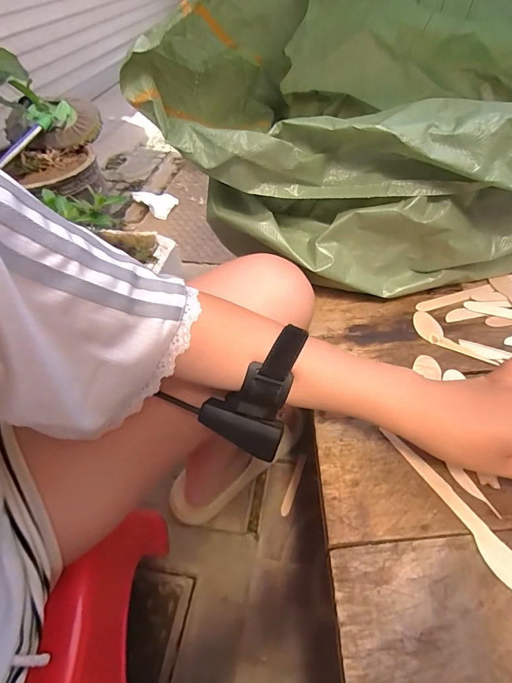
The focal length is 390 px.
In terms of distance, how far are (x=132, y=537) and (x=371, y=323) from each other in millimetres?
472

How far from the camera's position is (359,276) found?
43.5cm

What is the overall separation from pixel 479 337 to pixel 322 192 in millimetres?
240

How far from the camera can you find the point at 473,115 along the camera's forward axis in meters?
0.332

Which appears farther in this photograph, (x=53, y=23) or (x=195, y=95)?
(x=53, y=23)

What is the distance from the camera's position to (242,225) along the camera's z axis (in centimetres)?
43.1

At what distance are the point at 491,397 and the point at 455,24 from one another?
0.489 m

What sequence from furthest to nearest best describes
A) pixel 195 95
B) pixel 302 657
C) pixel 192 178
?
pixel 192 178, pixel 302 657, pixel 195 95

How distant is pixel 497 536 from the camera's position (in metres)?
0.312

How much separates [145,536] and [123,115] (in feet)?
5.771

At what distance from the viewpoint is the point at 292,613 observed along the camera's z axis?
650 millimetres

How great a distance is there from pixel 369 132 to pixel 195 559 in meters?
0.674

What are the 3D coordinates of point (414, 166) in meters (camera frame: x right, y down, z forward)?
(0.168, -0.186, 0.369)

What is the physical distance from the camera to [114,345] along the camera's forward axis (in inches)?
11.14

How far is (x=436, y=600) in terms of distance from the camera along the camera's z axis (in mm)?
292

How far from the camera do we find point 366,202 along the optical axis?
396 mm

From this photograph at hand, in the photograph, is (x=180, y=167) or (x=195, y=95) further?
(x=180, y=167)

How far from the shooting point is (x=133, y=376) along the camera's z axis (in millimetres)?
311

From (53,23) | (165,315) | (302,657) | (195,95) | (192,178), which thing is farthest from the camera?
(53,23)

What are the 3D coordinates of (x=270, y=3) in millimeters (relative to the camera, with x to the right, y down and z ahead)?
(13, -348, 341)

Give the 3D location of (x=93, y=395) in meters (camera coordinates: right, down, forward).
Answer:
(-0.114, 0.033, 0.302)

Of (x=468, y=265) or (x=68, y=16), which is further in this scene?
(x=68, y=16)

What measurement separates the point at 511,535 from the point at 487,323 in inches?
8.62
